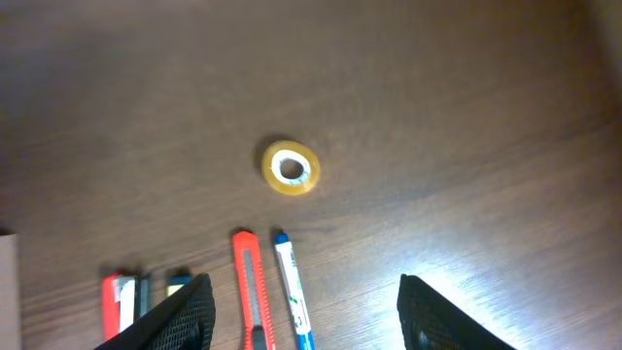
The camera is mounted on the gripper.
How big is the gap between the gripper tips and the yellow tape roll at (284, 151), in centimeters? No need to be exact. about 23 centimeters
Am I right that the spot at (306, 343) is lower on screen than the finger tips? yes
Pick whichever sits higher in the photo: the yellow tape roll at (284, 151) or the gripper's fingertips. the yellow tape roll at (284, 151)
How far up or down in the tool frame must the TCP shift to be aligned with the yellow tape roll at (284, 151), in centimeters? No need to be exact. down by 4 centimeters
